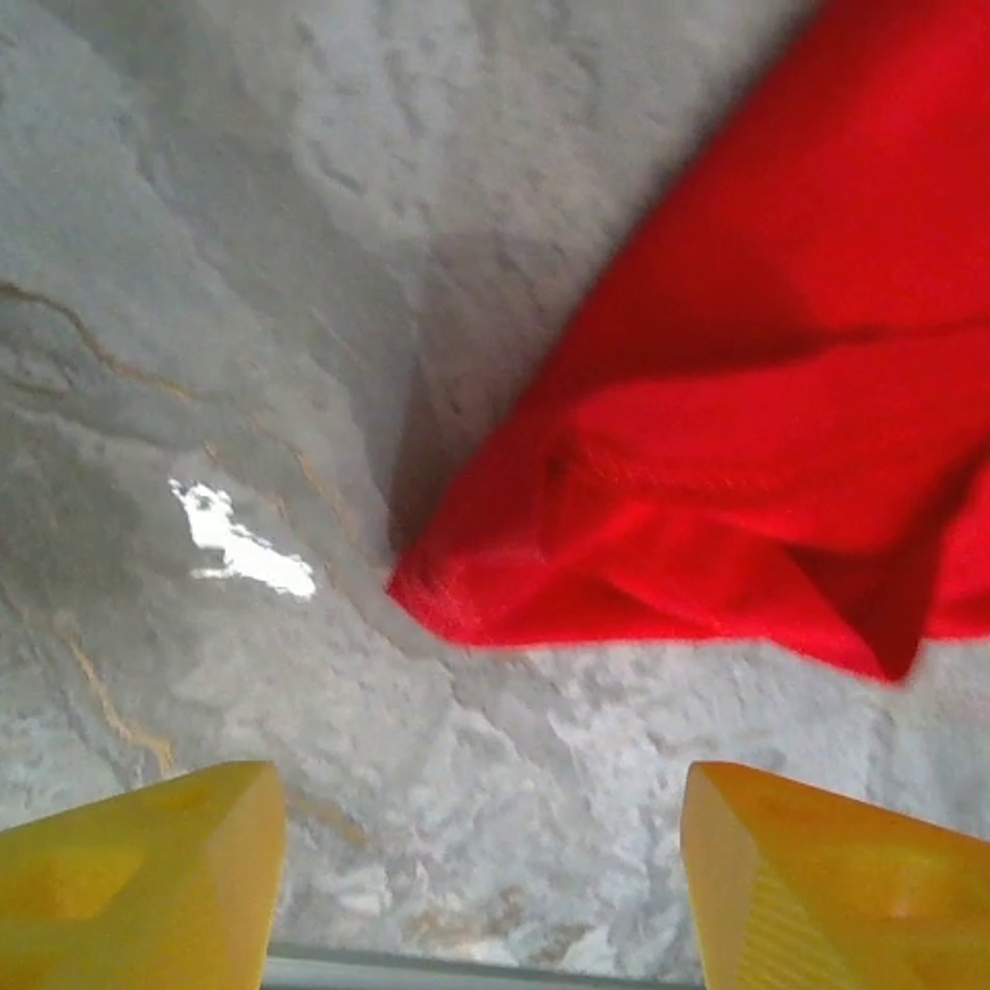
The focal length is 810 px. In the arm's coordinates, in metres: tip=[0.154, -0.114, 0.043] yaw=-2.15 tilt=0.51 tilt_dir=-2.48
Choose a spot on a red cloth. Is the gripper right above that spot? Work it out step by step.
Red cloth: pixel (817, 424)
Spot straight below the gripper: (366, 617)
Gap right in the image ≈ 0.062 m
Gap up in the image ≈ 0.025 m
Image right, in the arm's axes = (cos(yaw), sin(yaw)) = (cos(-2.15), sin(-2.15)) = (-0.547, -0.837)
Image up, in the arm's axes = (-sin(yaw), cos(yaw)) = (0.837, -0.547)
Move = gap right · image right + gap up · image up = 0.062 · (-0.547, -0.837) + 0.025 · (0.837, -0.547) = (-0.013, -0.066) m
Goal = tip + move = (0.154, -0.114) + (-0.013, -0.066) = (0.141, -0.180) m
Length of the move = √((-0.013)² + (-0.066)²) = 0.067 m
Lined up (within 0.02 m)? 0.067 ≥ 0.02, so no
